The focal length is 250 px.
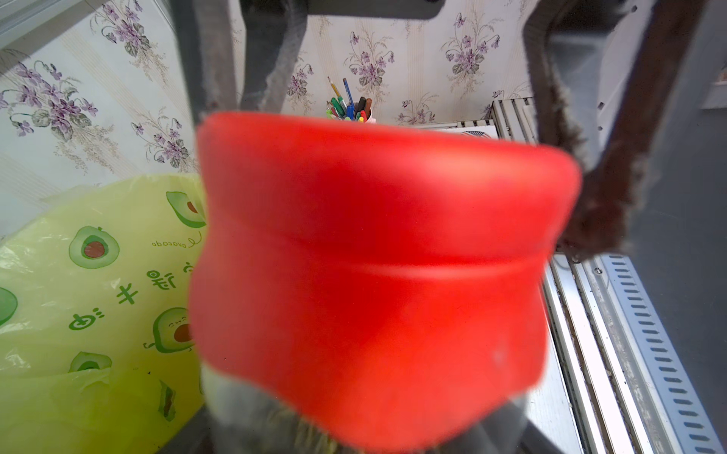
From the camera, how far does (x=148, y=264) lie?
0.903 feet

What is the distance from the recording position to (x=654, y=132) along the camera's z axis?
0.216ft

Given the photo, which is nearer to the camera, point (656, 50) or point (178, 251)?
point (656, 50)

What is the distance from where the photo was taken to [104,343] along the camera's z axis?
0.26m

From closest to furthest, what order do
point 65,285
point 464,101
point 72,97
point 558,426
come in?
point 65,285 < point 558,426 < point 72,97 < point 464,101

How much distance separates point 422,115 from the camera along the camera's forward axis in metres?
0.71

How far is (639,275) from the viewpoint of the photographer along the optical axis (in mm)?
395

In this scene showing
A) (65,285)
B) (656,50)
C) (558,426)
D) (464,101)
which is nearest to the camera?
(656,50)

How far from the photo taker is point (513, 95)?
648 millimetres

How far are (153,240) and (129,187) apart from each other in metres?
0.06

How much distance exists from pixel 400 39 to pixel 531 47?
0.62m

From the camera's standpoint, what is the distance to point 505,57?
0.58m

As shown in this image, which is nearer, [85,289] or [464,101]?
[85,289]

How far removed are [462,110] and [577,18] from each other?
702 millimetres

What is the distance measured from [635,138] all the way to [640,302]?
1.590ft

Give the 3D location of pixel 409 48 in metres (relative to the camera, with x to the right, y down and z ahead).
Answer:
(0.117, -0.382, 0.593)

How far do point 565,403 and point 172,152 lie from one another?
84.1 centimetres

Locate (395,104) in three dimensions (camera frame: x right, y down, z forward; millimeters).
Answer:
(100, -306, 701)

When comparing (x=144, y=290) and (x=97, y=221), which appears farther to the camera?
(x=144, y=290)

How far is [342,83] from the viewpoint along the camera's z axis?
2.215ft

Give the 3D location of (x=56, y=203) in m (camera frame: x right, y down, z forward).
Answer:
(-0.268, -0.017, 0.226)

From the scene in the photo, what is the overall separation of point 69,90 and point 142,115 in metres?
0.12

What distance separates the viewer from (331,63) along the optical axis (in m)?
0.64
